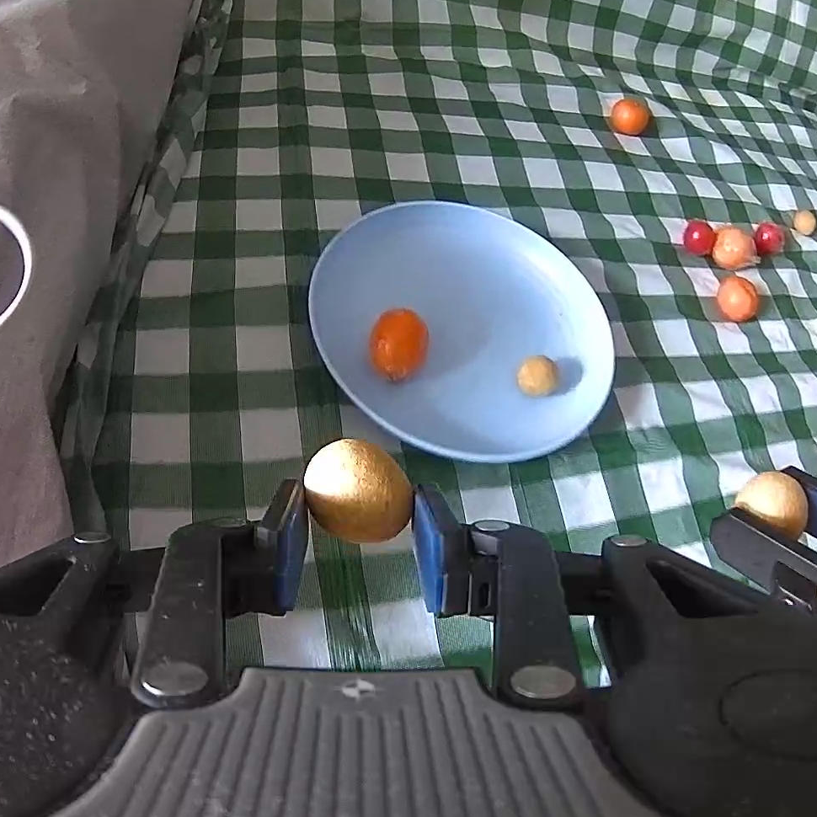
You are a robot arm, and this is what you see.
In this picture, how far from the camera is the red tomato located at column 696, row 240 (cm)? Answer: 47.6 cm
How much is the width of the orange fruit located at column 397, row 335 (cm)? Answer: 3.3 cm
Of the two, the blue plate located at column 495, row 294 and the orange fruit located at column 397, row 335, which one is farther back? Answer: the blue plate
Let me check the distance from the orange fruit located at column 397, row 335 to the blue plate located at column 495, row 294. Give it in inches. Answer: 3.9 in
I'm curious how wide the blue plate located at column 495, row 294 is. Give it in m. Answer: 0.198 m
